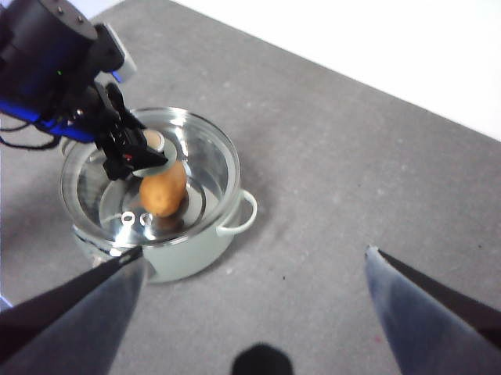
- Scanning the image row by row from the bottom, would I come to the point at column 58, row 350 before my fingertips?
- Yep.
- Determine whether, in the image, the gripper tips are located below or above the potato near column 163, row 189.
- In the image, the gripper tips are below the potato near column 163, row 189.
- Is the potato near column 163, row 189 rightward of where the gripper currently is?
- nope
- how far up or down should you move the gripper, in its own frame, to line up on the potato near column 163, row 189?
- It's 11.7 centimeters down in the gripper's frame.
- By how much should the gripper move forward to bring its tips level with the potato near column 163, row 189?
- 36.0 centimeters more.
